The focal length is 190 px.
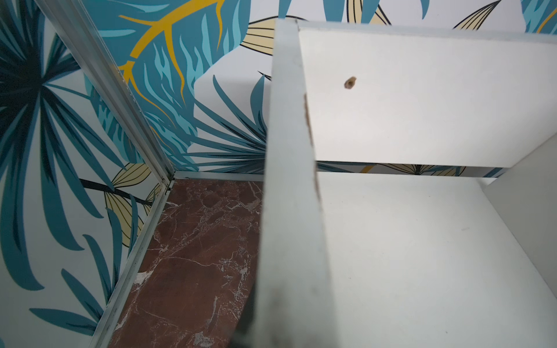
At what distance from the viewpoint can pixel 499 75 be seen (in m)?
0.107

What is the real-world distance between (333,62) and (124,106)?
39.3cm

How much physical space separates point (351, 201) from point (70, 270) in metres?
0.416

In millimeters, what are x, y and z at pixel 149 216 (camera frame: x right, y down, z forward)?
(-308, 97, 468)

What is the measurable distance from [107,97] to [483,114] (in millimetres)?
481

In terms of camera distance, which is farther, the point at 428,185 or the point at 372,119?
the point at 428,185

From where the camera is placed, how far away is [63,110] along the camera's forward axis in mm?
277

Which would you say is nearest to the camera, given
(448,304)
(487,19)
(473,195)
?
(448,304)

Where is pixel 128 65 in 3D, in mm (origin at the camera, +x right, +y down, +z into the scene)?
(-252, -169, 327)

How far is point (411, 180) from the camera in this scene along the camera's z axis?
18.3 centimetres

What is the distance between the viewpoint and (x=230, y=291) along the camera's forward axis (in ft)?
1.127

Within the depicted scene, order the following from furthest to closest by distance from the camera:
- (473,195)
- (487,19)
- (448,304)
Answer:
(487,19)
(473,195)
(448,304)

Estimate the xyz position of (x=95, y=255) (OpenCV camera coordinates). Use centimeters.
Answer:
(-31.7, 13.4, 33.8)

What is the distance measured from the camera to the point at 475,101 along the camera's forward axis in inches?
4.63

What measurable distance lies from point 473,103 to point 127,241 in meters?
0.553

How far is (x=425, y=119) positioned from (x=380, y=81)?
0.144ft

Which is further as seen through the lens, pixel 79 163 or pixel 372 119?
pixel 79 163

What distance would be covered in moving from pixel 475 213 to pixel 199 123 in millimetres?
434

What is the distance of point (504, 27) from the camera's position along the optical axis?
0.932 ft

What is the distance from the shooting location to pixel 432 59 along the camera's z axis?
10.2cm

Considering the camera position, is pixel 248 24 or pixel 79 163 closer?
pixel 248 24

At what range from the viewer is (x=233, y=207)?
1.449 feet

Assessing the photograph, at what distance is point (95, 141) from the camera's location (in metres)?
0.329
